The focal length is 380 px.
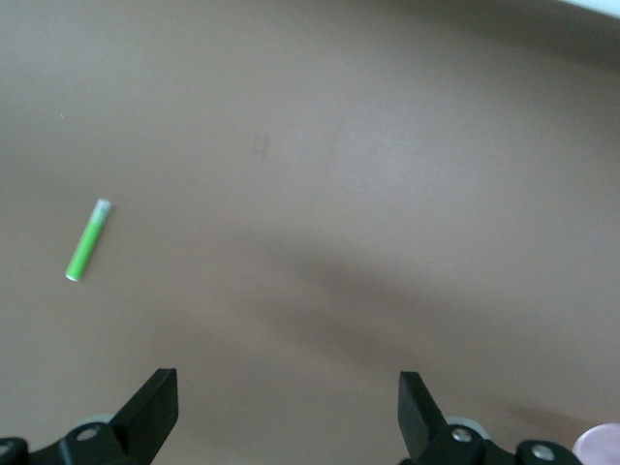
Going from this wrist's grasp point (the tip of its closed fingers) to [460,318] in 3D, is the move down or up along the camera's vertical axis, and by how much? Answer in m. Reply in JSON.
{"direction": "down", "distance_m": 0.042}

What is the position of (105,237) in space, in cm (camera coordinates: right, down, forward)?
(-30.8, 0.2, 55.2)

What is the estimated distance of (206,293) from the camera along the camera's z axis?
0.533 meters

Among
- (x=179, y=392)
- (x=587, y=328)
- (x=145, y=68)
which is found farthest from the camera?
(x=179, y=392)

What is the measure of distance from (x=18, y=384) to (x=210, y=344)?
34.3cm

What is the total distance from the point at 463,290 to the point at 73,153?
0.582m

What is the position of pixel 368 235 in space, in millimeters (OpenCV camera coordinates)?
(72, -1, 489)

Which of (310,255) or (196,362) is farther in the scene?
(196,362)

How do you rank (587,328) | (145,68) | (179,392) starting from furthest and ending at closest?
(179,392)
(145,68)
(587,328)

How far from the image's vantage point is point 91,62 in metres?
0.531

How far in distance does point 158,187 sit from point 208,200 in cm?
7.8

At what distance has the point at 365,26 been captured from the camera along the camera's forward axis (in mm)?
467

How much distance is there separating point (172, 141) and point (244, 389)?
36.5 cm

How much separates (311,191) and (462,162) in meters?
0.193

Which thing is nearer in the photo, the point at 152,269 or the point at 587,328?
the point at 587,328

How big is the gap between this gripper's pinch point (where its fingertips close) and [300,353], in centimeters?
36.7

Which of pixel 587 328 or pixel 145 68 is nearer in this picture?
pixel 587 328

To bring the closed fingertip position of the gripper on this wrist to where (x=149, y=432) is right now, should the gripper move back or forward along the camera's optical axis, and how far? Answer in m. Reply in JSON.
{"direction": "back", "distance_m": 0.039}

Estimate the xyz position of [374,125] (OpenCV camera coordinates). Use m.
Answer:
(0.078, -0.141, 0.476)

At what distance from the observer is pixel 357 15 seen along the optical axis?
467mm

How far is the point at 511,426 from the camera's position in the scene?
48.1 cm

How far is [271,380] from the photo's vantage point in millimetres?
528

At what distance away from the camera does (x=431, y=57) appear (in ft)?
1.500

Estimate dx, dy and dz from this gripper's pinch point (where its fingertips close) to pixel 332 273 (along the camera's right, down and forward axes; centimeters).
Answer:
(3.7, -1.3, 33.7)

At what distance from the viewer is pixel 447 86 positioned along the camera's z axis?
18.00 inches

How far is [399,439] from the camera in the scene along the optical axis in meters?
0.505

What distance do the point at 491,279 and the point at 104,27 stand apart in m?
0.627
